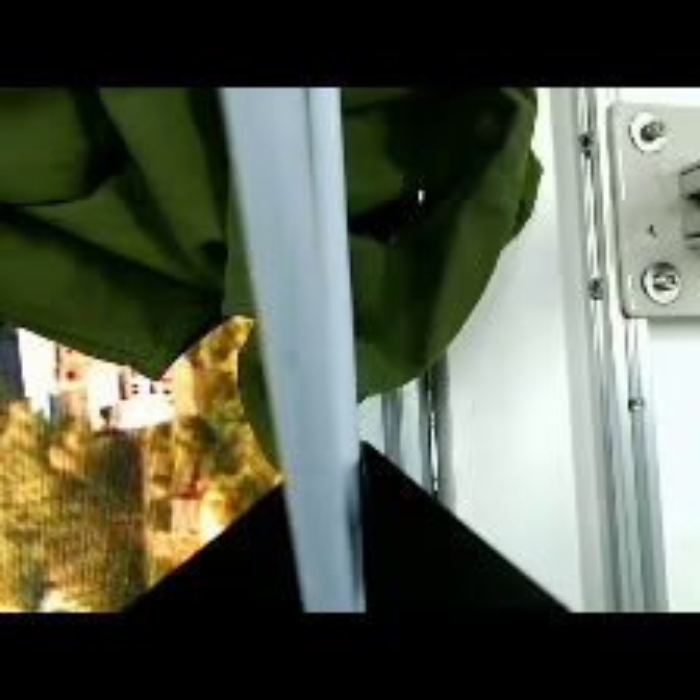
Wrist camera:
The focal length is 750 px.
Is point [64, 282] located more distant from the camera compared to point [642, 442]? (Y/N)
N
What is the distance between the camera and point [29, 223]? Roughly is fine.
~248 millimeters
What's the camera's distance to point [679, 132]? Roughly is fine.
~360 millimeters
What is the distance between the camera and point [239, 273]? Roughly is fine.
~260 millimeters
is point [642, 148] further away than 200 millimeters from cam
(Y/N)
Y
Does point [242, 426] fall at a range of less than 400 millimeters from the camera? (Y/N)
Y
